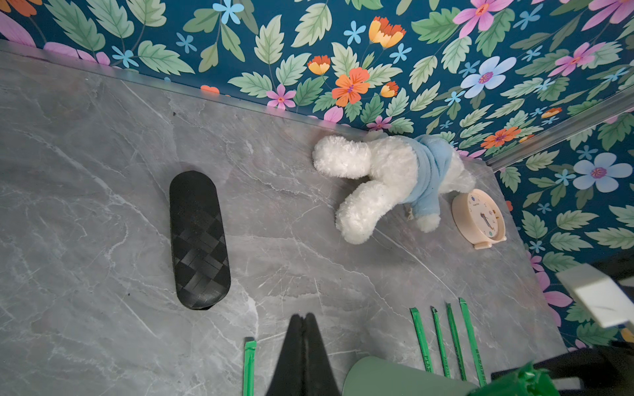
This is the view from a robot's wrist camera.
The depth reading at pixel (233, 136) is three hundred eighty-one millimetres.
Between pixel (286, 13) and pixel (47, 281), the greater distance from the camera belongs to pixel (286, 13).
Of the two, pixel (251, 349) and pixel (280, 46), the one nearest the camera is pixel (251, 349).
